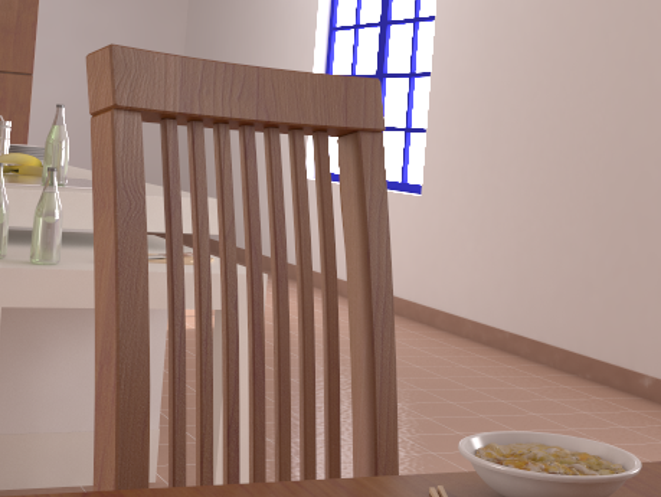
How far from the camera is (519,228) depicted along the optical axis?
6.40 metres

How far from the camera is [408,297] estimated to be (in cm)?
746

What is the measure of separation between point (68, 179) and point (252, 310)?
9.87 feet

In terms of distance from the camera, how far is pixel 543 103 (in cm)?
623

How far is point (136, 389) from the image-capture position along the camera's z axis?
1.08 metres

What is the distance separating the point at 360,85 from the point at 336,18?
25.1 feet

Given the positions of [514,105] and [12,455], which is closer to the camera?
[12,455]

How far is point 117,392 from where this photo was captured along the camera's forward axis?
1066 mm

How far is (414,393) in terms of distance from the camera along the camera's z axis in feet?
17.1

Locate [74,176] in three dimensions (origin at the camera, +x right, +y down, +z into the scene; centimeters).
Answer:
(-88, -25, 444)

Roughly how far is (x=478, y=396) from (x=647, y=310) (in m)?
0.86

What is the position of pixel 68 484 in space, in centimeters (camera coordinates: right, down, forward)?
(-71, 63, 357)

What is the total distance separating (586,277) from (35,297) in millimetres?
3422

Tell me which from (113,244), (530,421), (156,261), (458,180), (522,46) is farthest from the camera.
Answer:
(458,180)

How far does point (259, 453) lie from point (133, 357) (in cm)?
18

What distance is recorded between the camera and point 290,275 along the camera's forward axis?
906 centimetres

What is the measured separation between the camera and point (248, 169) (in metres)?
1.20

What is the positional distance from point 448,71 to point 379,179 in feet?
19.4

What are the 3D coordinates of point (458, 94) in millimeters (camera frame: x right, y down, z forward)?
(708, -850, 6991)

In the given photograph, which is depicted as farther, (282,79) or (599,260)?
(599,260)

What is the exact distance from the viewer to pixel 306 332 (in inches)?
48.6

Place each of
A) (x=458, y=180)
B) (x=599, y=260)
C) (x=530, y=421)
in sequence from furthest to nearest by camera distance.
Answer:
(x=458, y=180) → (x=599, y=260) → (x=530, y=421)

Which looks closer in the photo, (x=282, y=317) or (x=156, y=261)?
(x=282, y=317)
